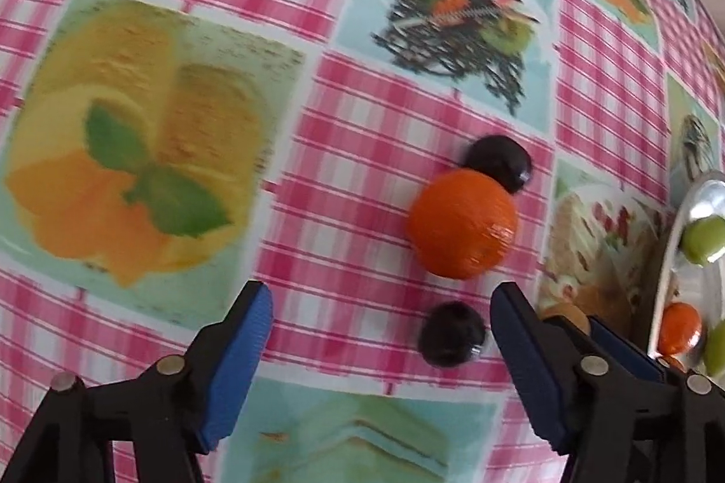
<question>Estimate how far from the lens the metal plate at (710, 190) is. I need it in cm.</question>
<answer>20.9cm.</answer>
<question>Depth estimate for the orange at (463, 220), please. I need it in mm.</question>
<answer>It's about 126mm away.</answer>
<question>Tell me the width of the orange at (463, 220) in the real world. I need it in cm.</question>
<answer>Best guess: 3.9cm.</answer>
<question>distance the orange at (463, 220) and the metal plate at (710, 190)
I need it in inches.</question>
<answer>~9.1in</answer>
